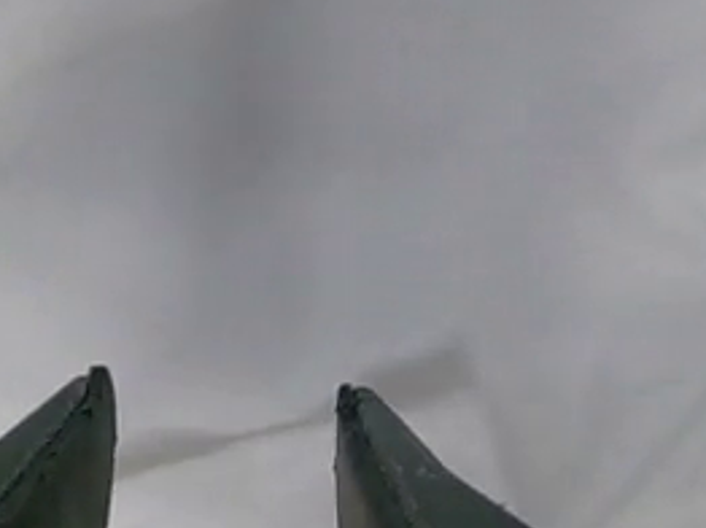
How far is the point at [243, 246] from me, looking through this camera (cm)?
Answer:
approx. 20 cm
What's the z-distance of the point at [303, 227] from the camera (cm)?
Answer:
approx. 20 cm
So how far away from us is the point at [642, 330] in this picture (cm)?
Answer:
approx. 22 cm
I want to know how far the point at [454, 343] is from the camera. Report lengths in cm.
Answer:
approx. 21 cm
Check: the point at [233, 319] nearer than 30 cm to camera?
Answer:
yes
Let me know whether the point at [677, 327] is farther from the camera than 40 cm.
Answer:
no
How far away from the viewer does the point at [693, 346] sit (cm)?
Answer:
approx. 22 cm
